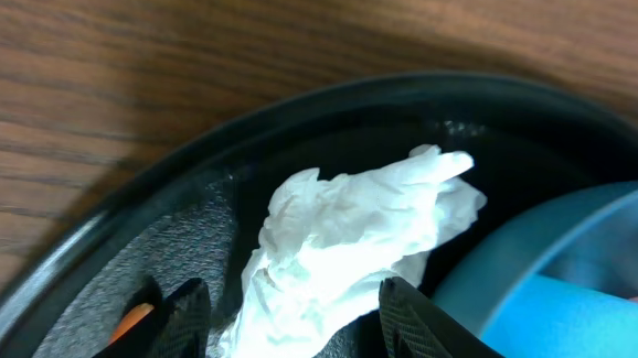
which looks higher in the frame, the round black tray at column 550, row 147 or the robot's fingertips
In the frame, the round black tray at column 550, row 147 appears higher than the robot's fingertips.
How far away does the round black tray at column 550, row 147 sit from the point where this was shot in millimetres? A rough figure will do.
The round black tray sits about 147 millimeters away.
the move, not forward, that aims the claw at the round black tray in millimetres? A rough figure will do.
Adjust 106 millimeters right and 16 millimeters up.
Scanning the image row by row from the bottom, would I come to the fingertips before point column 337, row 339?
No.
